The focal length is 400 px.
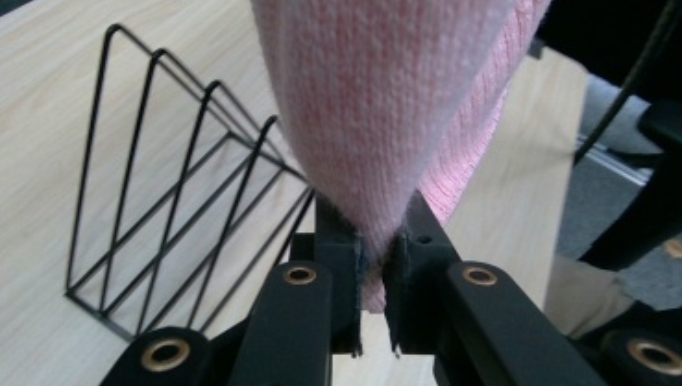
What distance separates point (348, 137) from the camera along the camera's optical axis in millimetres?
73

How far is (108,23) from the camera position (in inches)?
16.66

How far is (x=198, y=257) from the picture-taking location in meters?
0.32

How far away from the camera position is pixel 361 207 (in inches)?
3.33

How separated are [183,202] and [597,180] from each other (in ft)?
4.84

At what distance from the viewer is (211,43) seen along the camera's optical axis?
17.44 inches

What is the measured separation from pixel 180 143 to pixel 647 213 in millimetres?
616

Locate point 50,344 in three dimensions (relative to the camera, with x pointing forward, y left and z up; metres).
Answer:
(0.267, 0.198, -0.104)

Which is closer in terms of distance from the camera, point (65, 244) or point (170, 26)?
point (65, 244)

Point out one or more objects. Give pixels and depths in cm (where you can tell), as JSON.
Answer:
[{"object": "rack", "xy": [178, 194]}, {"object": "knit", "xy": [379, 84], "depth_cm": 6.4}]

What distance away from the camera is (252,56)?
44.7cm

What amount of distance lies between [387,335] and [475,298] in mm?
275

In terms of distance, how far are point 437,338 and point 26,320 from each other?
1.018ft

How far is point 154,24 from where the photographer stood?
0.44 metres

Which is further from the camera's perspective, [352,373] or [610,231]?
[610,231]

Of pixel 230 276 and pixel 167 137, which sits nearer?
pixel 230 276

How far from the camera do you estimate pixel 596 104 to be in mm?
1601

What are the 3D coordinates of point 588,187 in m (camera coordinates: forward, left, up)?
(1.377, -0.839, 0.019)
